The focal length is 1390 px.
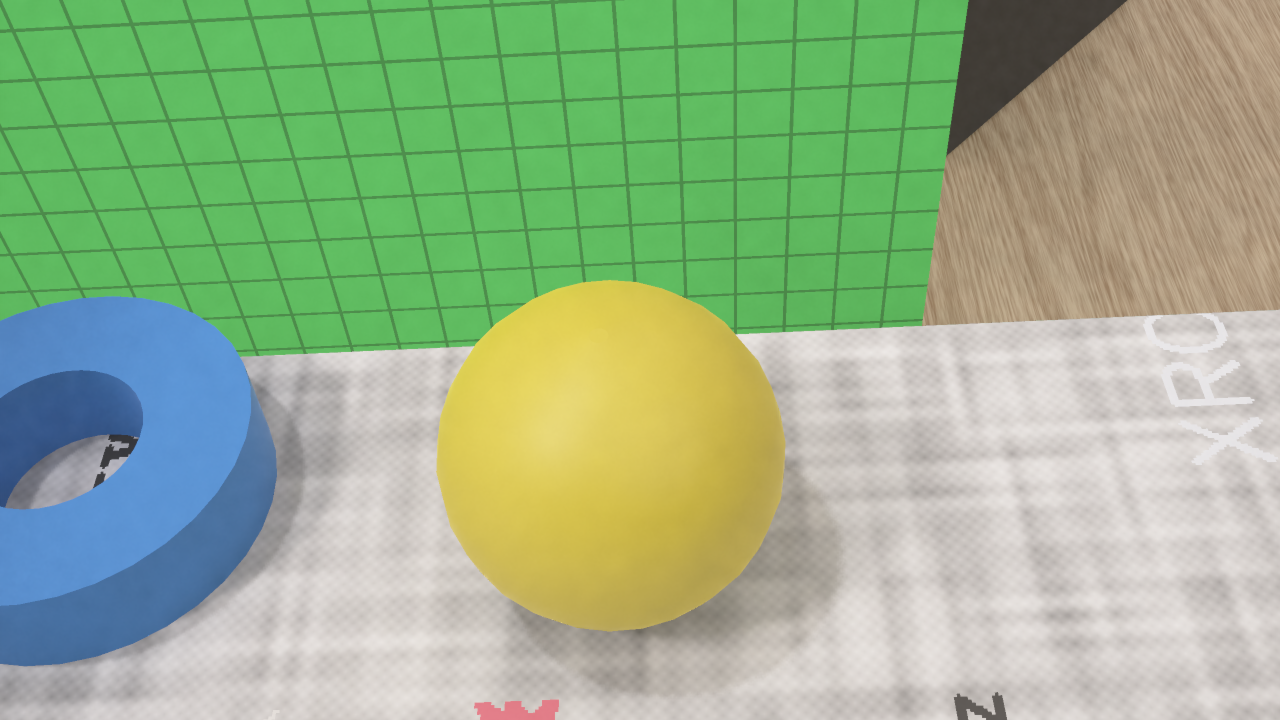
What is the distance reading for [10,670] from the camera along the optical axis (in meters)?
0.239

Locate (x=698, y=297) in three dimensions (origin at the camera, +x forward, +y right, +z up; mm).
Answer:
(772, 33, 35)

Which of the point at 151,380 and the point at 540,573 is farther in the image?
the point at 151,380

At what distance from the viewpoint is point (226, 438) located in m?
0.246

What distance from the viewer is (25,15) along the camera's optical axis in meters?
0.631

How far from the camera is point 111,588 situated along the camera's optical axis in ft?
0.753

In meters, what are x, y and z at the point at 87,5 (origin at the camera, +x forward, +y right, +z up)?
(0.628, -0.250, 0.160)

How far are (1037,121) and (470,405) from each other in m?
1.505

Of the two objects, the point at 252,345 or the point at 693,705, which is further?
the point at 252,345

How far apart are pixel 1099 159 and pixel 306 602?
1.457 meters

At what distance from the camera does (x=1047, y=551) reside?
0.244m

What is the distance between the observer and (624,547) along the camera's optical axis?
7.94 inches

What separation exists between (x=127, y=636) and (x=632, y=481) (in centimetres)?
10.0

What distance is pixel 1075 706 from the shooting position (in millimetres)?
224

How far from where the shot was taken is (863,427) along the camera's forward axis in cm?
26.5

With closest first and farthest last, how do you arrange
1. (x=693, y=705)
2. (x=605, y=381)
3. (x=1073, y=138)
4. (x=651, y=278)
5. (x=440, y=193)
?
(x=605, y=381)
(x=693, y=705)
(x=440, y=193)
(x=651, y=278)
(x=1073, y=138)

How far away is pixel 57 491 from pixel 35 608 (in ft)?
0.141
